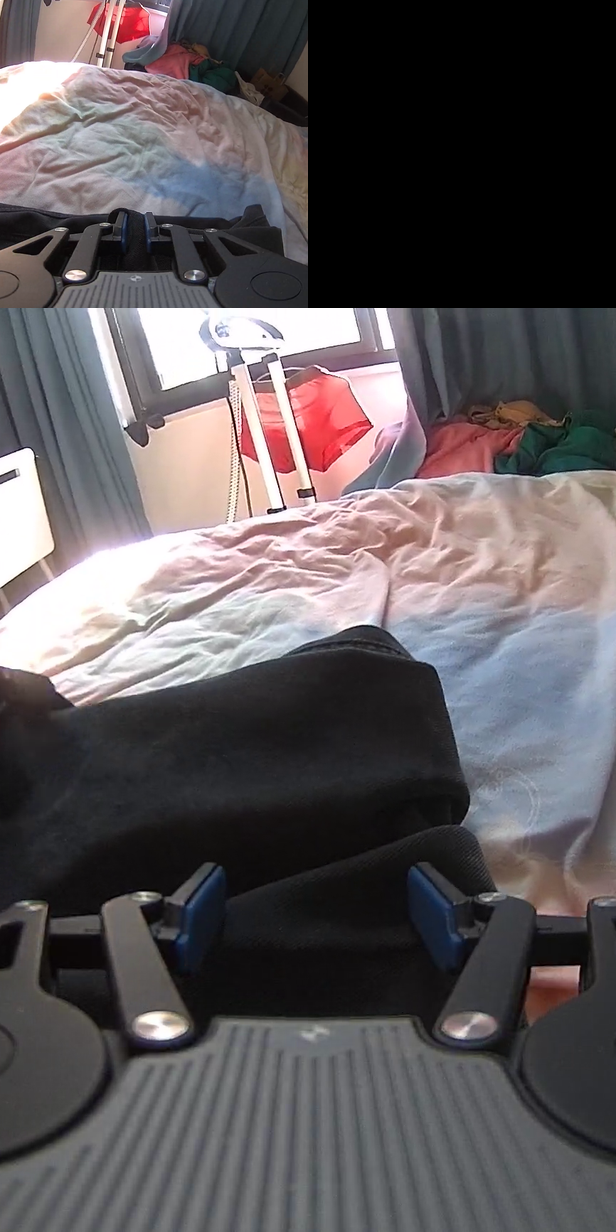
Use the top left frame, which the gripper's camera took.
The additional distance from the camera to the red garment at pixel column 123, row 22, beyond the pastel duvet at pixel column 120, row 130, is 66.8 centimeters.
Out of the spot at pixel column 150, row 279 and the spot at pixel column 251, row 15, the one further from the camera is the spot at pixel column 251, row 15.
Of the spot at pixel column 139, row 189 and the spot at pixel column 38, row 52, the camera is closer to the spot at pixel column 139, row 189.
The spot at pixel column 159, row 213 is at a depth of 29.7 centimeters.
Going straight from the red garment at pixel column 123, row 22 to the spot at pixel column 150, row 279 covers 136.9 centimeters.
